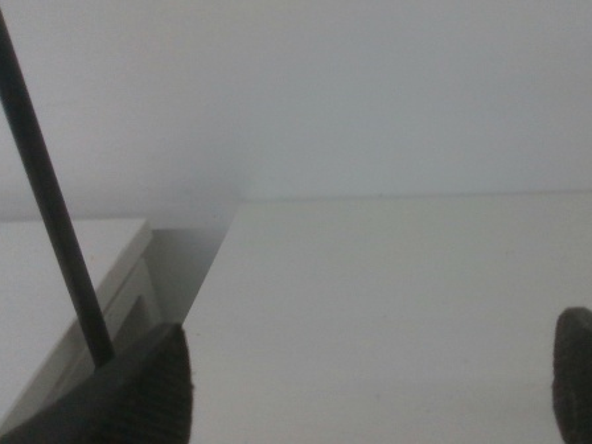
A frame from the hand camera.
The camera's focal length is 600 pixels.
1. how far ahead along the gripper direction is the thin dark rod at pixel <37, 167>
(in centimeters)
30.1 centimeters.
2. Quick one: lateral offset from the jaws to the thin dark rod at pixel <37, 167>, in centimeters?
Left by 22.7 centimeters.
